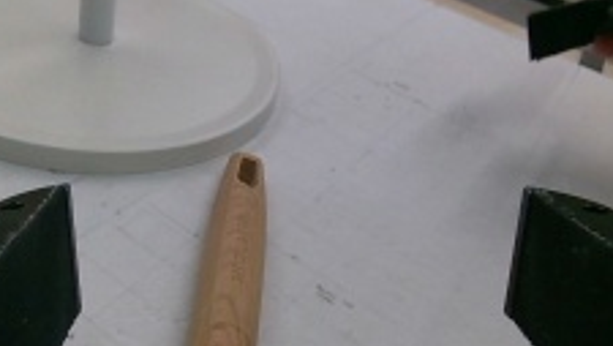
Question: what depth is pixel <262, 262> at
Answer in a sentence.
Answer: The z-distance from the camera to pixel <262, 262> is 21.9 cm.

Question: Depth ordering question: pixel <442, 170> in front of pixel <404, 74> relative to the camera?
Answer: Yes

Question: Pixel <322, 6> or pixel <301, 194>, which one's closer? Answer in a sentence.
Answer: Of the two, pixel <301, 194> and pixel <322, 6>, the one nearest the camera is pixel <301, 194>.

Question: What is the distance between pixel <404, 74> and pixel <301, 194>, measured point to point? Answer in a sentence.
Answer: distance from pixel <404, 74> to pixel <301, 194> is roughly 16.9 cm

